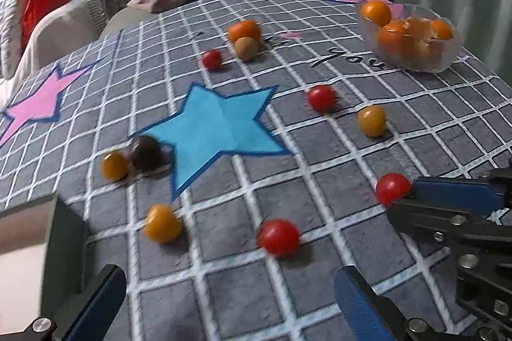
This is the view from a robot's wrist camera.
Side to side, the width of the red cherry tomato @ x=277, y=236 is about 2.2 centimeters.
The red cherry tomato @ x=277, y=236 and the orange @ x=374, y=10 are 26.4 centimeters apart.
